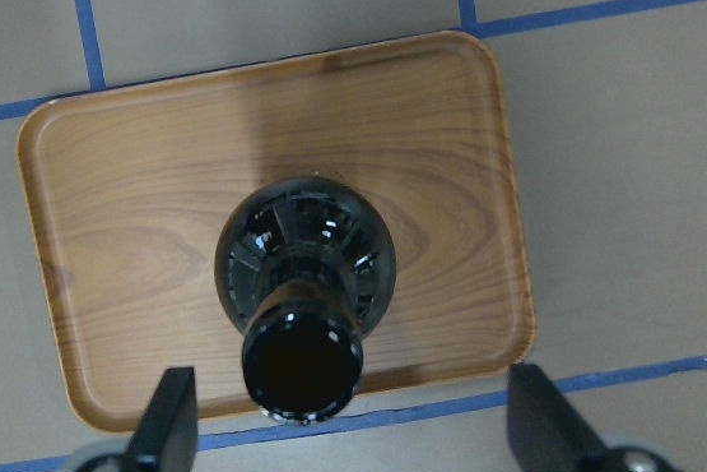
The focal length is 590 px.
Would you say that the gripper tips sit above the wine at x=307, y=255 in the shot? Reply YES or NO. NO.
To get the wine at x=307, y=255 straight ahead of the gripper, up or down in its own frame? It's up.
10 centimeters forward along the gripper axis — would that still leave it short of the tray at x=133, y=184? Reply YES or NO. YES
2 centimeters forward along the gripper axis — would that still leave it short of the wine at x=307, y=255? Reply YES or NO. YES
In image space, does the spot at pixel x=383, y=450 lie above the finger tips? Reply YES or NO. NO.
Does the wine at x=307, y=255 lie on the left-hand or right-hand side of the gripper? That's left.
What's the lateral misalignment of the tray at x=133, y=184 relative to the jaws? 12.3 centimeters to the left, approximately.
